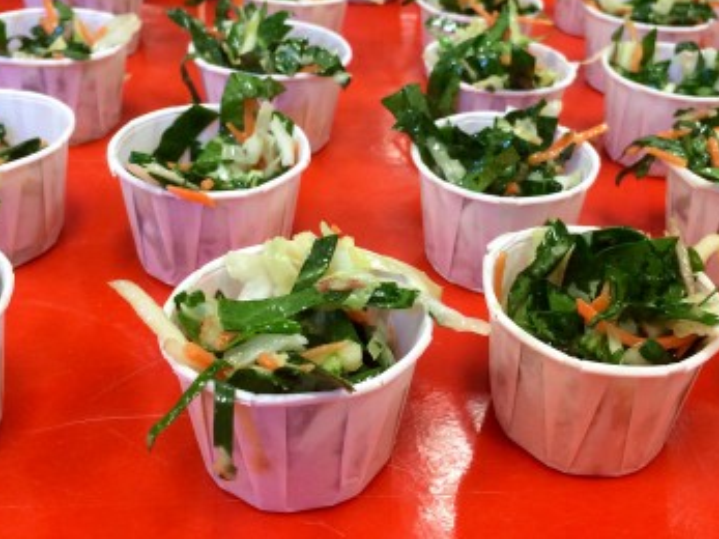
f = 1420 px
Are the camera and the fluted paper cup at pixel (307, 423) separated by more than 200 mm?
Yes.

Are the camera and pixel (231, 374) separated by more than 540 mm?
No.

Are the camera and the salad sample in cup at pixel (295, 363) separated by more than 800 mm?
No.

